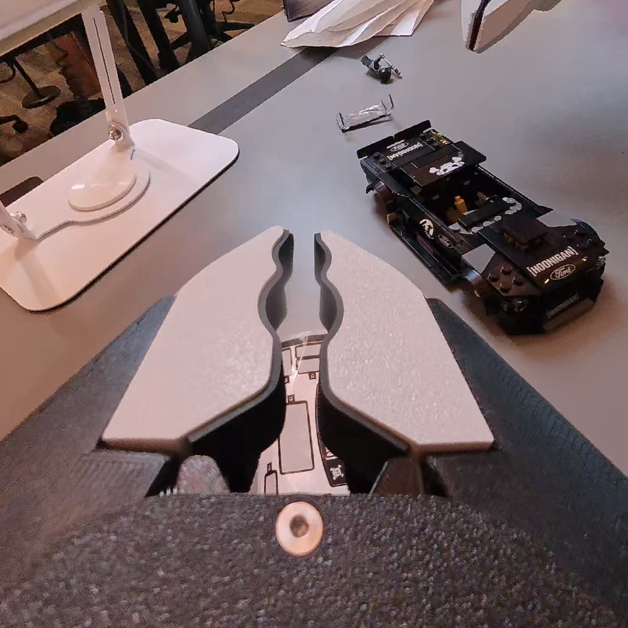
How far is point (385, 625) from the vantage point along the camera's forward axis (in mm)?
47

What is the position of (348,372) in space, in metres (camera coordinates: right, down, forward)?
(0.007, 0.010, 0.078)

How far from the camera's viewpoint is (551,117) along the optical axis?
0.306m

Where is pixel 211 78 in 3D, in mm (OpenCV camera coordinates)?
(-133, -306, 457)

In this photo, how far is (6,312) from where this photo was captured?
284 millimetres

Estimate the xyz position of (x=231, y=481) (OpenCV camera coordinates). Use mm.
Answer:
(-39, 74, 191)

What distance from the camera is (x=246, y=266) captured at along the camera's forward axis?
0.104 meters

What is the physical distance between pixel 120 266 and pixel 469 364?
0.922ft

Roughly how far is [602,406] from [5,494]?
219mm

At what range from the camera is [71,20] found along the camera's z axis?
119.4 cm

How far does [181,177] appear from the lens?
0.338 m

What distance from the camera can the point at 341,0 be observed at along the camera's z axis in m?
0.398

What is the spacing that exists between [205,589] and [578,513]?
0.051 m

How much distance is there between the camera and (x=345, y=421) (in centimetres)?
7.2

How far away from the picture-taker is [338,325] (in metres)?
0.088

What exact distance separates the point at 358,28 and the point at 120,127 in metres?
0.311
